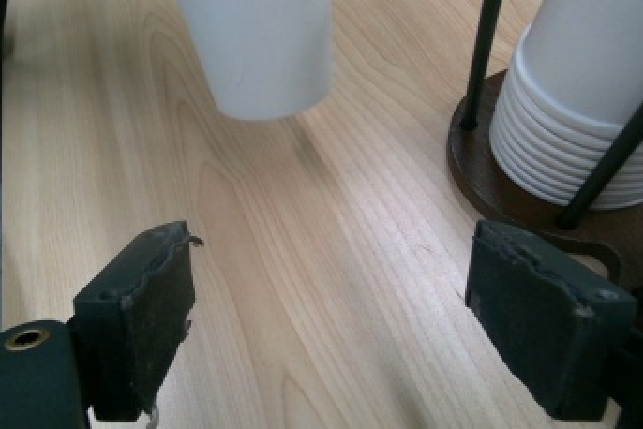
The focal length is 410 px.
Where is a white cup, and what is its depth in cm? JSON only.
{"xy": [261, 38], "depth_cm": 14.8}
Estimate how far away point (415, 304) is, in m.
0.17
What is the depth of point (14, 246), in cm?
23.1
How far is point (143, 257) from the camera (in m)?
0.07
